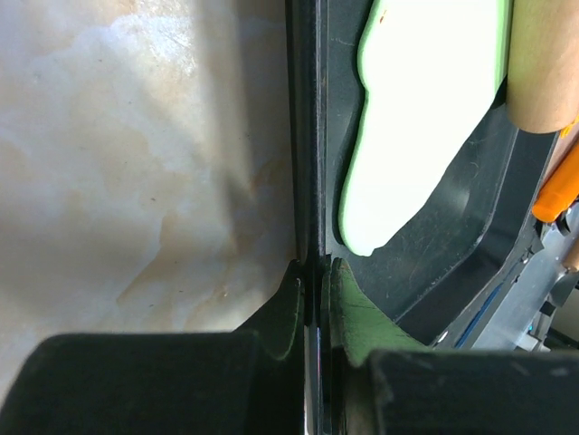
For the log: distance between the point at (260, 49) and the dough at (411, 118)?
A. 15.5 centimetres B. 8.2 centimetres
B
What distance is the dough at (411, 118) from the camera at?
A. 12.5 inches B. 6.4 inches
B
